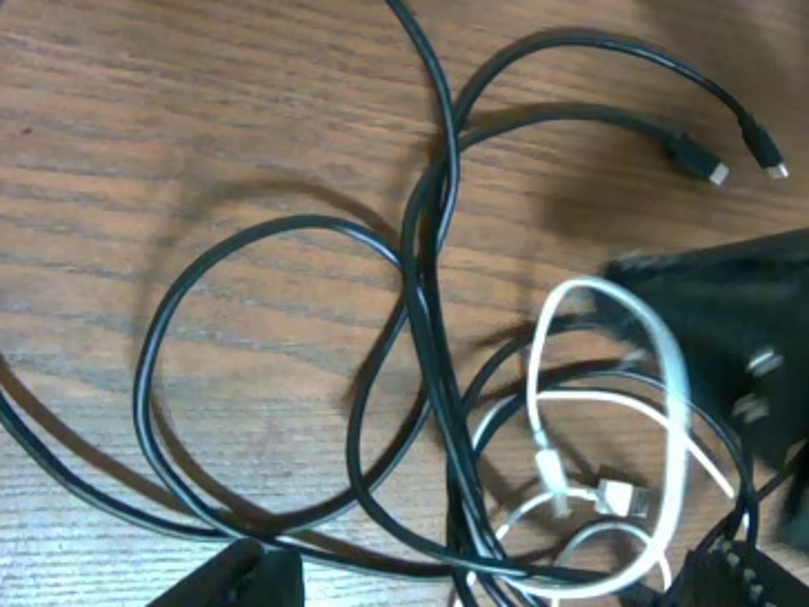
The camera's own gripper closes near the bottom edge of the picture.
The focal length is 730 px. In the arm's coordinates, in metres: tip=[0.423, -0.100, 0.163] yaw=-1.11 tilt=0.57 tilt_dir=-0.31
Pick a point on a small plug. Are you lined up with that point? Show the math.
Small plug: at (698, 161)
Where the gripper would land: (290, 397)
Gap right in the picture ≈ 0.163 m
Gap up in the picture ≈ 0.092 m
Picture right, in the arm's axes = (cos(yaw), sin(yaw)) = (cos(-1.11), sin(-1.11)) = (0.445, -0.896)
Picture up, in the arm's axes = (-sin(yaw), cos(yaw)) = (0.896, 0.445)
Move = gap right × picture right + gap up × picture up = 0.163 × (0.445, -0.896) + 0.092 × (0.896, 0.445) = (0.155, -0.105) m
Target = tip + move = (0.423, -0.100) + (0.155, -0.105) = (0.578, -0.205) m
Length of the move = √(0.155² + (-0.105)²) = 0.187 m
Lined up (within 0.02 m)? 0.187 ≥ 0.02, so no
